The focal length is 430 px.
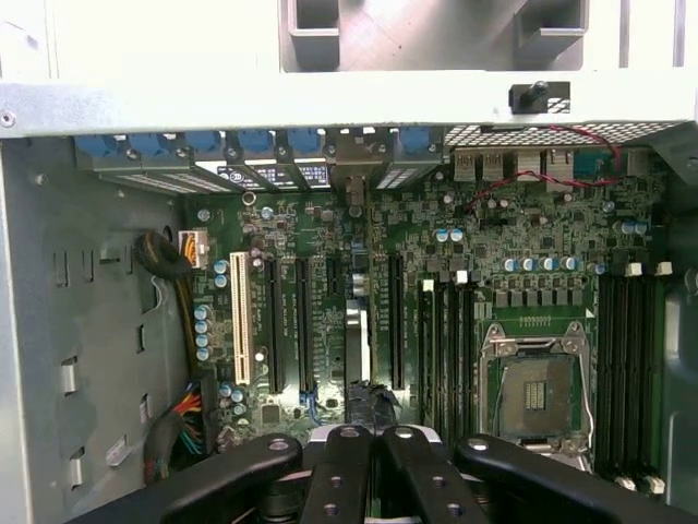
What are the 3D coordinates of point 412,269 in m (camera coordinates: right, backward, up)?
(0.043, -0.288, -0.001)

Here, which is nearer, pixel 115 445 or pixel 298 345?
pixel 115 445

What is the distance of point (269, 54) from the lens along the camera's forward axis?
29.4 centimetres

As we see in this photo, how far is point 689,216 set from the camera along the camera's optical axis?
0.270 meters

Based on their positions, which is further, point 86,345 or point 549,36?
point 549,36

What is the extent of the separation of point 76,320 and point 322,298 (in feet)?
0.483

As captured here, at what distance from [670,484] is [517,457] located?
0.960 feet

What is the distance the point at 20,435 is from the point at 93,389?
0.040m

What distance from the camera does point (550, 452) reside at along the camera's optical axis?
293mm

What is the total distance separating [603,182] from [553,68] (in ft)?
0.285

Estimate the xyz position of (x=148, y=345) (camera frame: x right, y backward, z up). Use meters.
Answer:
(-0.111, -0.238, -0.044)

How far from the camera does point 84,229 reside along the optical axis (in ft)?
0.594

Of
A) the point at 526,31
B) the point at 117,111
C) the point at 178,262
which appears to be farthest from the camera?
the point at 526,31

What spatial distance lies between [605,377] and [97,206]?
1.060 ft

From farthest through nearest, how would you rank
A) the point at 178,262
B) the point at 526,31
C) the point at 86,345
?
the point at 526,31, the point at 178,262, the point at 86,345

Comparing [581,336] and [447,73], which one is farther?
[581,336]

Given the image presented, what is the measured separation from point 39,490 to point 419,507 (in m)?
0.149

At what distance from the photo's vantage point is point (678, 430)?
0.287 meters

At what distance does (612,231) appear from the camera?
28.9cm

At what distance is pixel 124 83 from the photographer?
131mm

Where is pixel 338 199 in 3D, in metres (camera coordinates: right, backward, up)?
(-0.006, -0.284, 0.045)

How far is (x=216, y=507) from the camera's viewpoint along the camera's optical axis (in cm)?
8.4

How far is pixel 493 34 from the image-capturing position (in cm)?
29.2
